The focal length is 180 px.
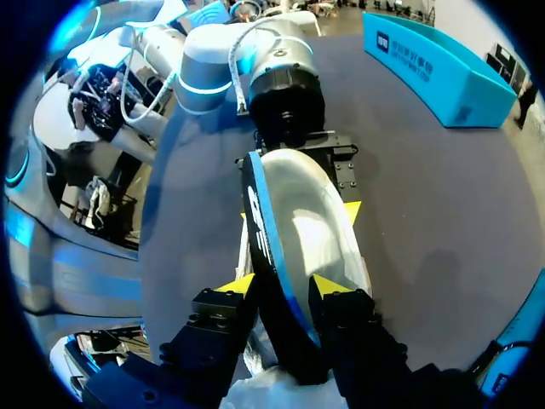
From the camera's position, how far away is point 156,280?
24.1cm

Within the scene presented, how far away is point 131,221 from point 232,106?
6.537 feet

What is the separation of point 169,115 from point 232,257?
9.608 ft

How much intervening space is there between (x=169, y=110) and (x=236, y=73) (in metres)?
3.02

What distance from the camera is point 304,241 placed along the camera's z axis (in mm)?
145

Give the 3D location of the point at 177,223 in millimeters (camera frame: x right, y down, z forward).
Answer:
(-182, 24, 266)

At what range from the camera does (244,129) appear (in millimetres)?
300

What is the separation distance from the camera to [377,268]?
176 millimetres

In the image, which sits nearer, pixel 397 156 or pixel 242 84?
pixel 397 156

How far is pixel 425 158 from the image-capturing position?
0.20m

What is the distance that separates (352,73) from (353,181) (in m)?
0.32

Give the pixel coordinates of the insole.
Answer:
(298, 213)

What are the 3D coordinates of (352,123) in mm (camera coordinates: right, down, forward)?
(109, -139, 250)

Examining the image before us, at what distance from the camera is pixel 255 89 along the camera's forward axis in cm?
12.8

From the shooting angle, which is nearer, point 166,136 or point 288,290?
point 288,290

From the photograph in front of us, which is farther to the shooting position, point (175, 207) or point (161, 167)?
point (161, 167)

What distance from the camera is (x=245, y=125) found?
0.998 ft

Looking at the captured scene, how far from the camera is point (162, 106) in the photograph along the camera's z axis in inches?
84.78
